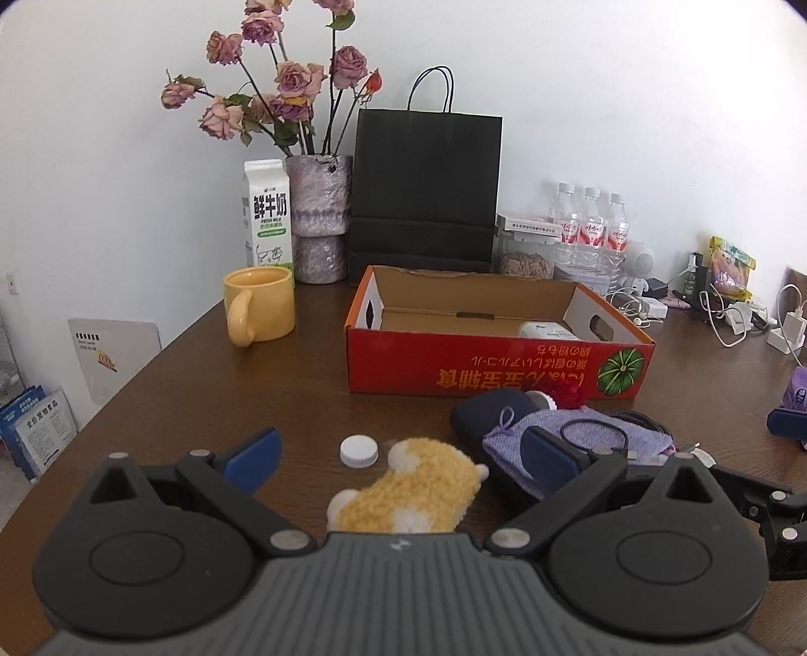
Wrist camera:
Which is the smaller physical object here, the white cap seen at 358,450 or the yellow mug seen at 260,306? white cap
With the camera as the reference point, is the white cap seen at 358,450 closer or farther than the yellow mug seen at 260,306? closer
Does sliding the yellow mug seen at 260,306 across to the purple cloth pouch seen at 580,434 bring it closer to the camera or take it farther from the camera? closer
